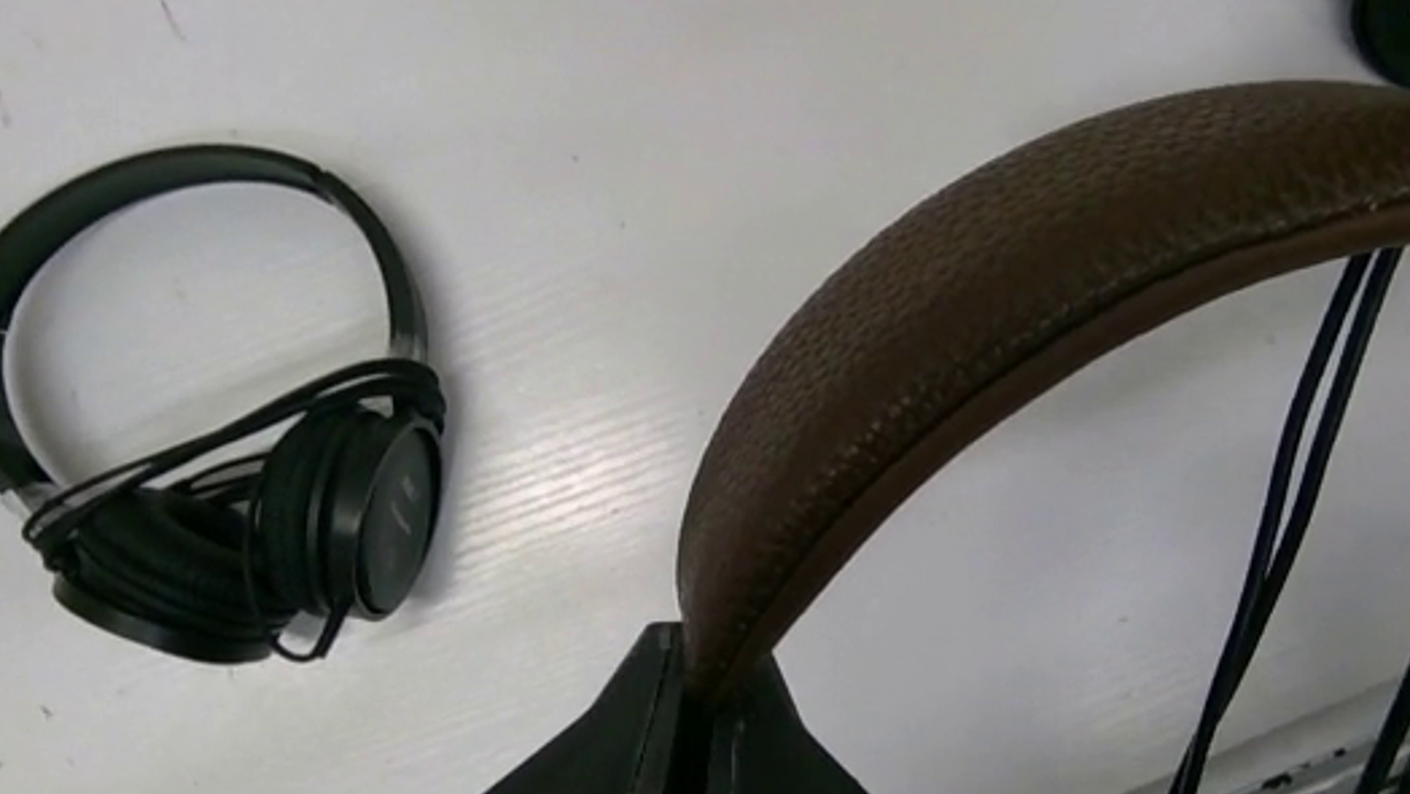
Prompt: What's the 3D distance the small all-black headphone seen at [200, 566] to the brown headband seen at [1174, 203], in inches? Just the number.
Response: 11.6

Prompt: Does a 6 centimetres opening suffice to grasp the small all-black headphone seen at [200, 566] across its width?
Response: No

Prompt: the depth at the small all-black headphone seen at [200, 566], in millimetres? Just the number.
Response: 307

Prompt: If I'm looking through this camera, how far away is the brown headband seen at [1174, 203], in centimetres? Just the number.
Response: 9.5

